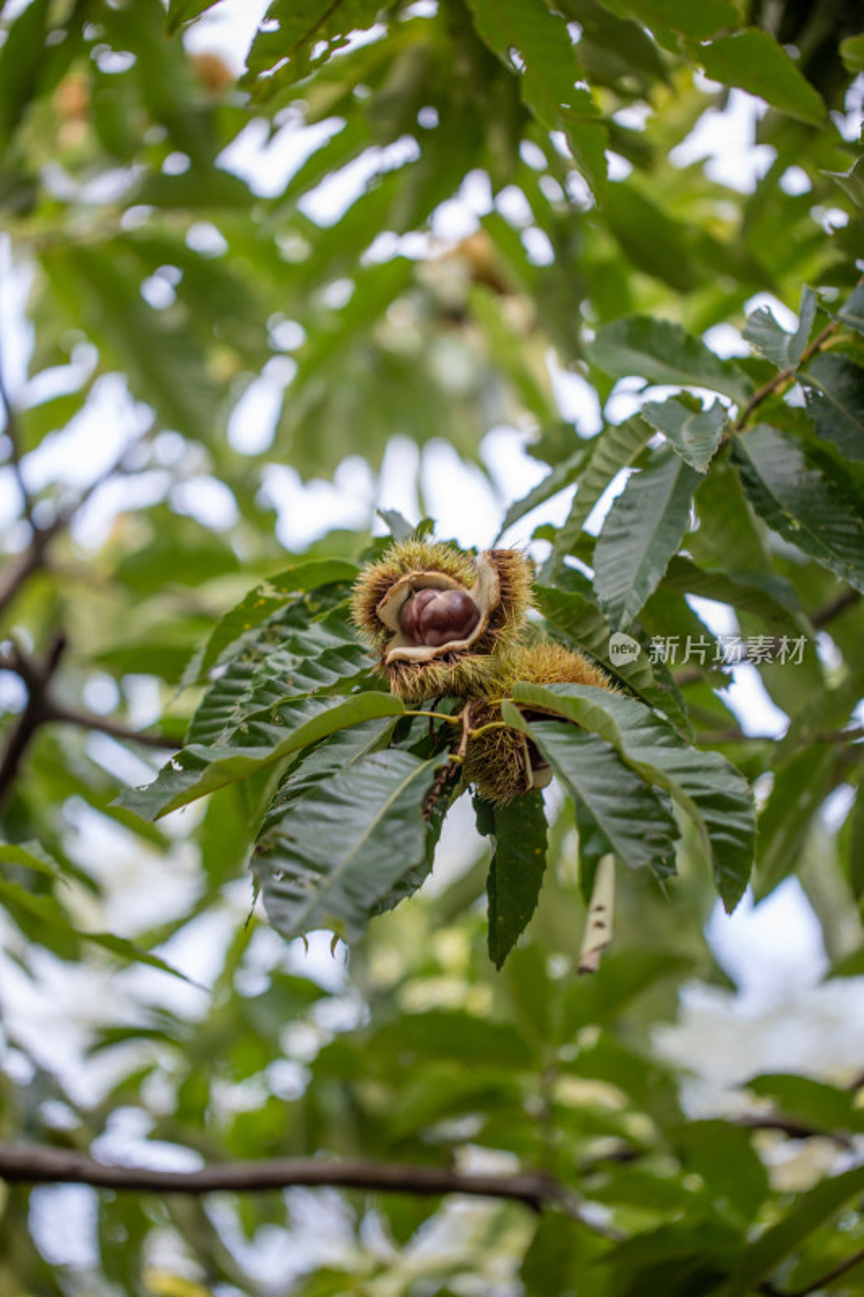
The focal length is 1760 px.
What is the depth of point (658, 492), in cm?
68.0
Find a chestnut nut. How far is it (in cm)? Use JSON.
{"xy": [438, 616], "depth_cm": 62.5}
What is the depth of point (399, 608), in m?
0.638
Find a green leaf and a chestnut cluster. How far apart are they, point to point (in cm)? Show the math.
Green leaf: at (253, 751), depth ≈ 57.3 cm
Chestnut cluster: at (466, 649), depth ≈ 61.8 cm
Gap in the image plane ≈ 7.7 cm
Depth gap = 61.8 - 57.3 = 4.5 cm
Straight-line distance = √(gap in the image plane² + depth gap²) = √(7.7² + 4.5²) = 8.9 cm
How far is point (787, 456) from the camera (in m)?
0.712
